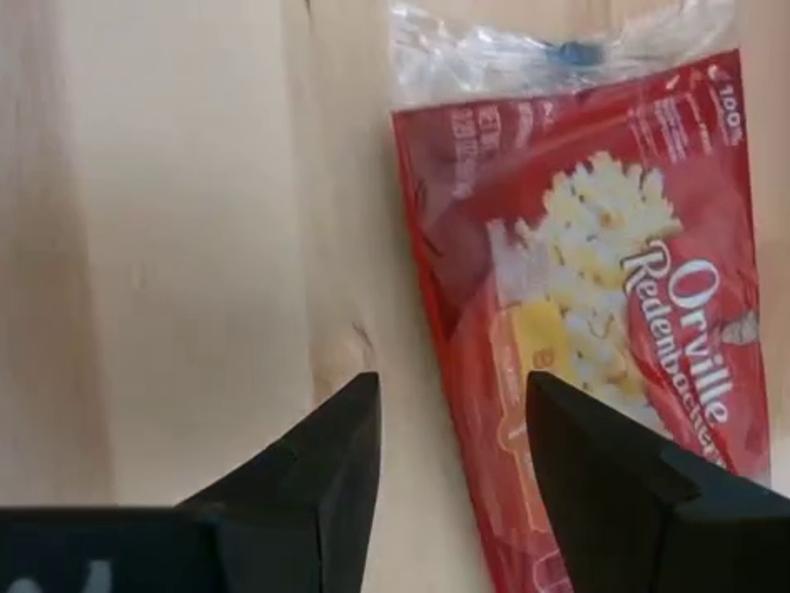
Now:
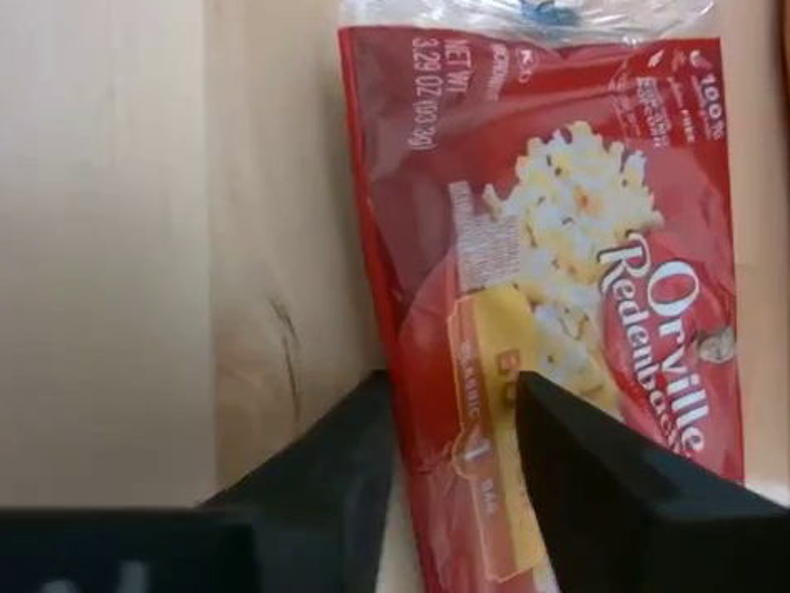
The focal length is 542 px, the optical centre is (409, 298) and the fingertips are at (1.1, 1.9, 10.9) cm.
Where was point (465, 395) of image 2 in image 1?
[507, 388]
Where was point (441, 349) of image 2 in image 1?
[485, 354]
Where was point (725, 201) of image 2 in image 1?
[746, 200]
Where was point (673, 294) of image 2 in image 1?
[694, 289]
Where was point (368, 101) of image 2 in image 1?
[418, 169]
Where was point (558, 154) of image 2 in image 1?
[581, 184]
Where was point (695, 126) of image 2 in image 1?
[713, 136]
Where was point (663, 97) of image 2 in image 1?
[681, 115]
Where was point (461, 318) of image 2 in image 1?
[501, 328]
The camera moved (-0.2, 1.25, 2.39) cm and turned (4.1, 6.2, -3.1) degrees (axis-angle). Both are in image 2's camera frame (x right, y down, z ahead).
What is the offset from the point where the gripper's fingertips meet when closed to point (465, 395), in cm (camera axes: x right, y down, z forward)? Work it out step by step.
Match in image 1: (507, 388)
Lens distortion: small
Corrected for the turn = (507, 388) rotated by (-4.1, -6.2, 3.1) degrees = (442, 431)
Parallax in y = 431 - 395 = 36 px
Pixels from centre = 431 - 298 = 133 px
Depth = (focal length · move down - pixels from centre · move ahead) / parallax = (542 · 1.25 - 133 · 2.39) / 36 = (677.5 - 317.87) / 36 = 359.63 / 36 = 10.0 cm
Right of the camera = (x - centre x) · depth / focal length = (465 - 409) · 10.0 / 542 = 1.0 cm
Down from the camera = (y - centre y) · depth / focal length = (395 - 298) · 10.0 / 542 = 1.8 cm
Offset = (right, down, depth) - fingertips = (1.0, 1.8, 10.0) - (1.1, 1.9, 10.9) = (-0.1, -0.1, -0.9) cm
Between the fingers? yes
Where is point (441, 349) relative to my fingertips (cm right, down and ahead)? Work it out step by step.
Match in image 1: (485, 354)
Lens distortion: small
Corrected for the turn = (485, 354) rotated by (-4.1, -6.2, 3.1) degrees = (422, 395)
Parallax in y = 395 - 349 = 46 px
Pixels from centre = 395 - 298 = 97 px
Depth = (focal length · move down - pixels from centre · move ahead) / parallax = (542 · 1.25 - 97 · 2.39) / 46 = (677.5 - 231.83) / 46 = 445.67 / 46 = 9.7 cm
Right of the camera = (x - centre x) · depth / focal length = (441 - 409) · 9.7 / 542 = 0.6 cm
Down from the camera = (y - centre y) · depth / focal length = (349 - 298) · 9.7 / 542 = 0.9 cm
Offset = (right, down, depth) - fingertips = (0.6, 0.9, 9.7) - (1.1, 1.9, 10.9) = (-0.5, -1.0, -1.2) cm
Between the fingers? maybe
